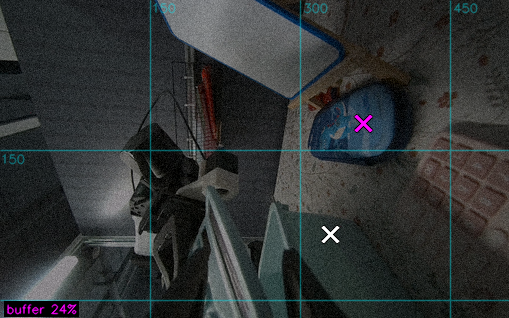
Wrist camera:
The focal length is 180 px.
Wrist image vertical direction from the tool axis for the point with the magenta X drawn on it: Up.
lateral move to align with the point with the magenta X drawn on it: 16 cm to the right.
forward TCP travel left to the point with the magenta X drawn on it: 19 cm.
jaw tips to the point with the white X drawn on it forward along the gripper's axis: 13 cm.
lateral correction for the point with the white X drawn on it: Right.
